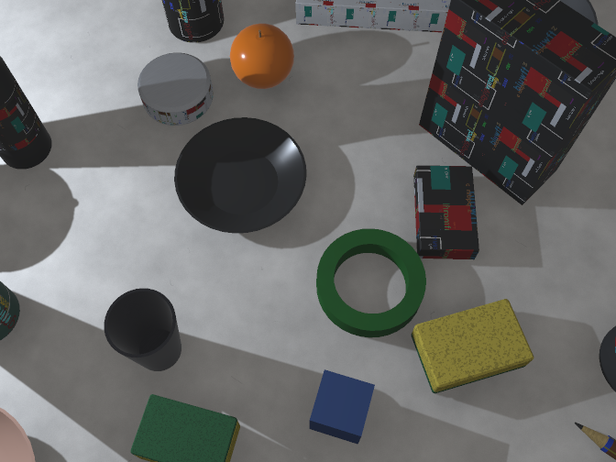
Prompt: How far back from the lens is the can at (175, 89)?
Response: approx. 803 mm

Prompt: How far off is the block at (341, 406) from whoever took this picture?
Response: approx. 640 mm

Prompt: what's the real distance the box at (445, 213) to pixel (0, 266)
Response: approx. 481 mm

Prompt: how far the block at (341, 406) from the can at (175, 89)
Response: approx. 405 mm

